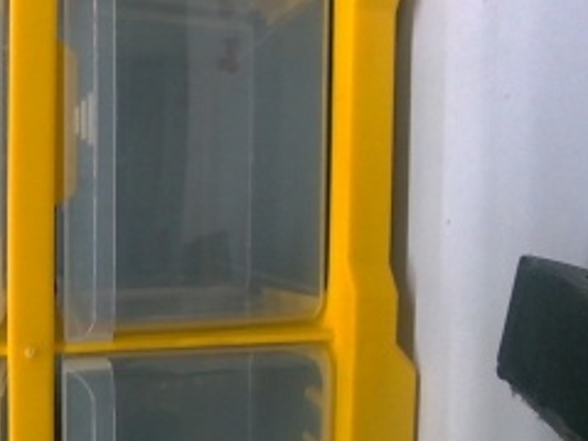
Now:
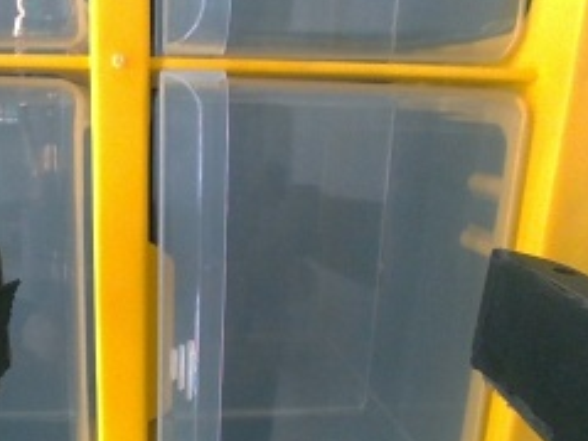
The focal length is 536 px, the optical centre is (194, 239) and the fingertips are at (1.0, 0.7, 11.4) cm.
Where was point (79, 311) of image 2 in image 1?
out of view
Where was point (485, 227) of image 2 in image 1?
[314, 436]
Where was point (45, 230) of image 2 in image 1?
out of view
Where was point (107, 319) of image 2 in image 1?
out of view
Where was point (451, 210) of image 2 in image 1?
[293, 418]
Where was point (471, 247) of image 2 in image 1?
out of view
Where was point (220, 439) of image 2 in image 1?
out of view
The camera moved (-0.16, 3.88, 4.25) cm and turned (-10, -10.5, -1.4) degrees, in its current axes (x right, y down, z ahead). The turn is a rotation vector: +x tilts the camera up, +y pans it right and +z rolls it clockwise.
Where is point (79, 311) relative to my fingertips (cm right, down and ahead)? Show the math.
Match in image 1: out of view, so can't triangulate
Estimated depth ≈ 12.3 cm
Right of the camera = (x − centre x) × depth ÷ focal length = (79 − 194) × 12.3 ÷ 536 = -2.6 cm
Down from the camera = (y − centre y) × depth ÷ focal length = (311 − 239) × 12.3 ÷ 536 = 1.7 cm
Offset = (right, down, depth) − fingertips = (-2.6, 1.7, 12.3) − (1.0, 0.7, 11.4) = (-3.6, 1.0, 0.9) cm
Between the fingers? maybe
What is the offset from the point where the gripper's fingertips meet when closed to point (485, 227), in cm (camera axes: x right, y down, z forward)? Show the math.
Match in image 1: (314, 436)
Lens distortion: small
With the camera's turn undone = (314, 436) rotated by (10, 10.5, 1.4) degrees = (410, 347)
Disparity in y = 347 − 227 = 120 px
Pixels from centre = 347 − 239 = 108 px
Depth = (focal length × move down − pixels from centre × move ahead) ÷ disparity = (536 × 3.88 − 108 × 4.25) ÷ 120 = (2079.68 − 459) ÷ 120 = 1620.68 ÷ 120 = 13.5 cm
Right of the camera = (x − centre x) × depth ÷ focal length = (485 − 194) × 13.5 ÷ 536 = 7.3 cm
Down from the camera = (y − centre y) × depth ÷ focal length = (227 − 239) × 13.5 ÷ 536 = -0.3 cm
Offset = (right, down, depth) − fingertips = (7.3, -0.3, 13.5) − (1.0, 0.7, 11.4) = (6.3, -1.0, 2.1) cm
Between the fingers? no
